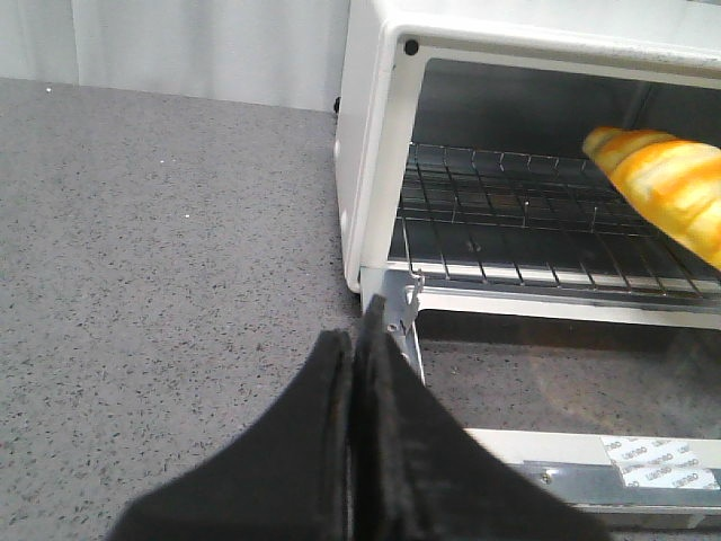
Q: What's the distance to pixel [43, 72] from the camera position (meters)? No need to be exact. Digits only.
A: 0.67
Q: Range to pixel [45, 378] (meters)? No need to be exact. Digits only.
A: 0.32
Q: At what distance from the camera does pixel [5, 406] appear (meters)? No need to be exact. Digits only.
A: 0.30
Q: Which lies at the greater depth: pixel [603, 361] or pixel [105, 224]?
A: pixel [105, 224]
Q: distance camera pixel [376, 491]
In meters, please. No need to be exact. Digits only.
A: 0.08
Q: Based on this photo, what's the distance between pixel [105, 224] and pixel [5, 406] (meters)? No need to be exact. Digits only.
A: 0.18
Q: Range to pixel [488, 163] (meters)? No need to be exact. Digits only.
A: 0.55
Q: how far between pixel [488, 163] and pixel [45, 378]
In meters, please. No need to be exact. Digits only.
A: 0.42
